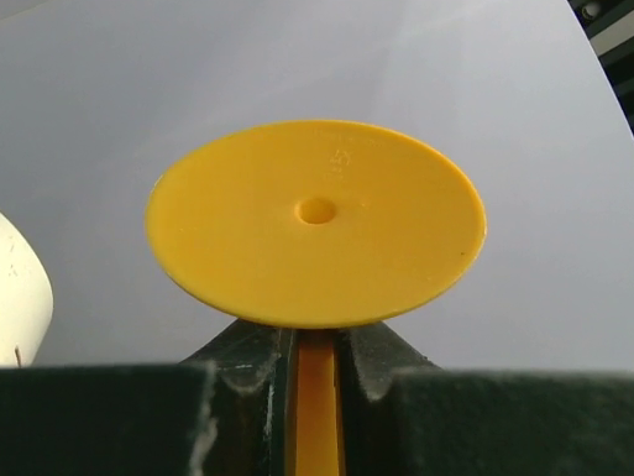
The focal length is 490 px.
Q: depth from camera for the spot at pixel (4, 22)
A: Depth: 25.6 in.
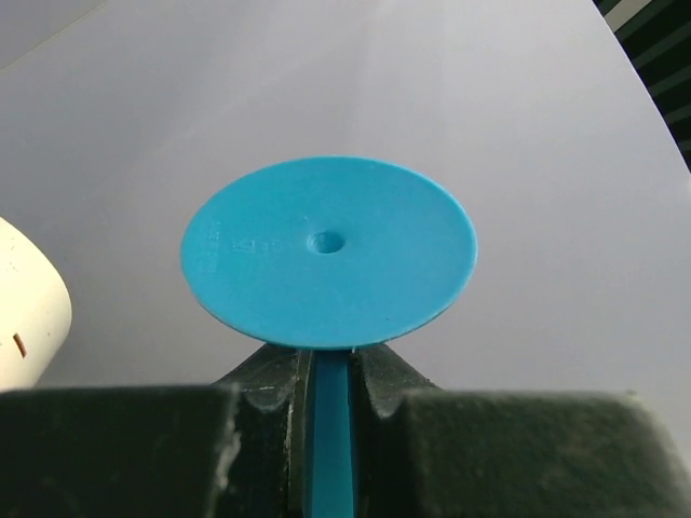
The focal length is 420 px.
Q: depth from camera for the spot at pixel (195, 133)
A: Depth: 23.3 in.
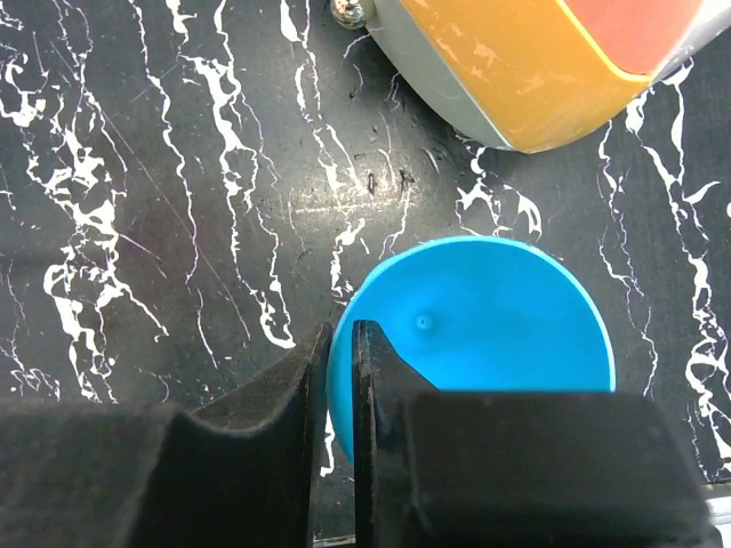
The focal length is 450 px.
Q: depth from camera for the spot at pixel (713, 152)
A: Depth: 10.9 in.
